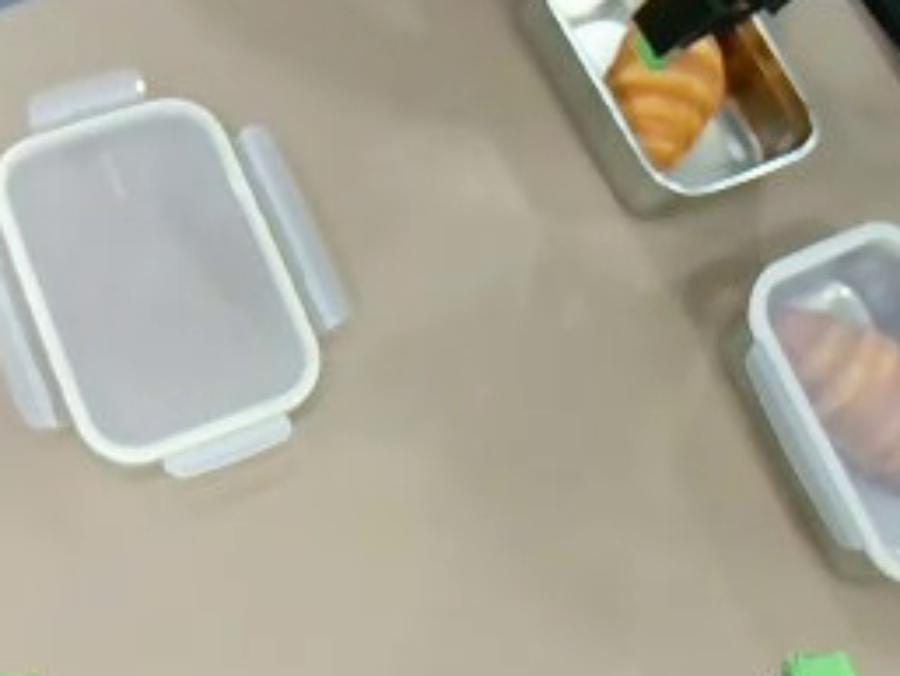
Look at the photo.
Teleop here, how wide is the lid located at (180,345) so I can set the jaws?
Answer: 5.1 inches
What depth does the camera see the croissant located at (863,383) at?
Answer: 26.9 inches
Let me know the depth of the lid located at (180,345).
Answer: 24.8 inches
Say the depth of the container located at (873,274).
Answer: 28.2 inches
